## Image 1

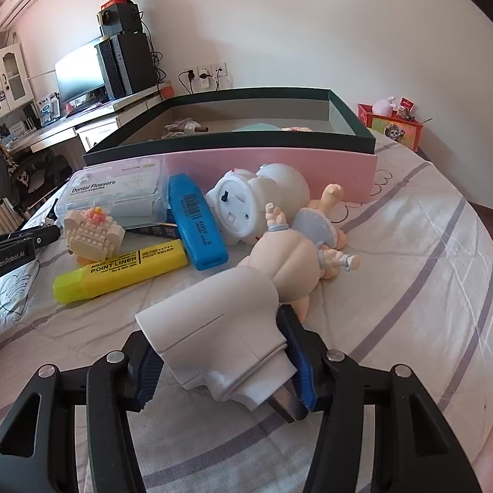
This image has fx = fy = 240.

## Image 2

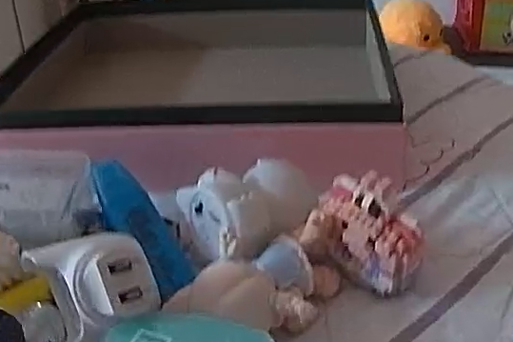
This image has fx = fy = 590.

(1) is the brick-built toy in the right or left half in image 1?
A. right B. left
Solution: B
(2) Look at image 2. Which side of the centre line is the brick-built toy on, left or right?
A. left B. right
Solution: B
